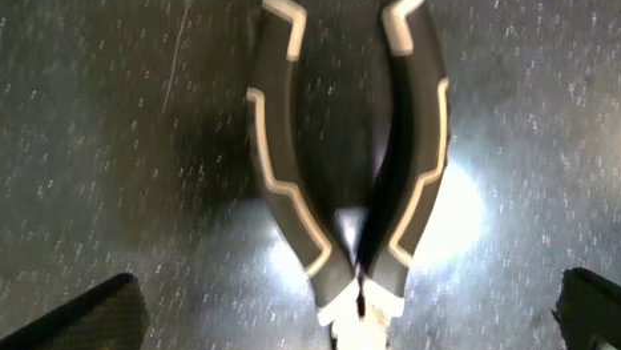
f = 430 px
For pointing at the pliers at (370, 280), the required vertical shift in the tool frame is down.
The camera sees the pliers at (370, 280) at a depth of 13 cm.
